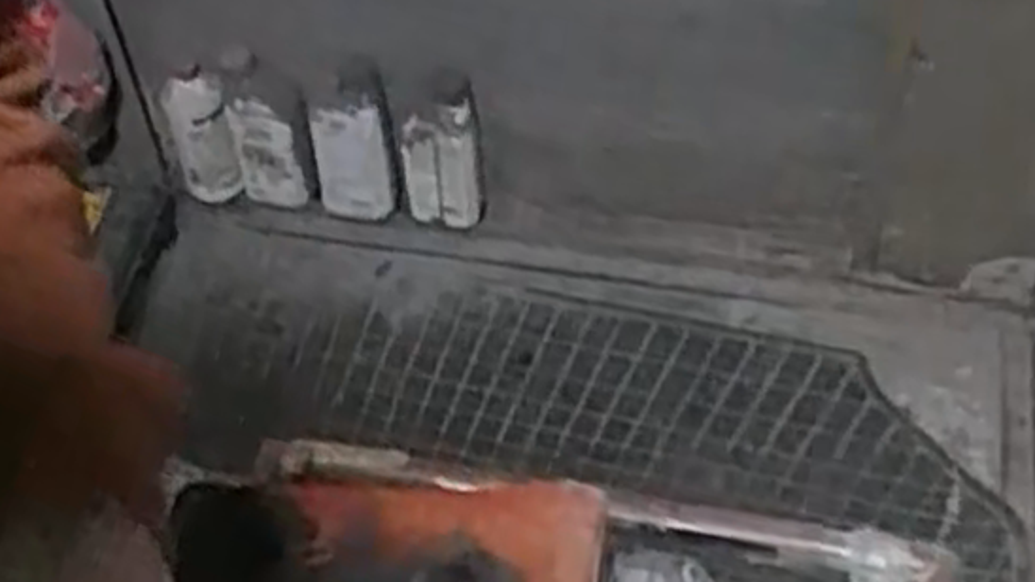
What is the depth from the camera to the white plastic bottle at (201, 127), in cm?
169.0
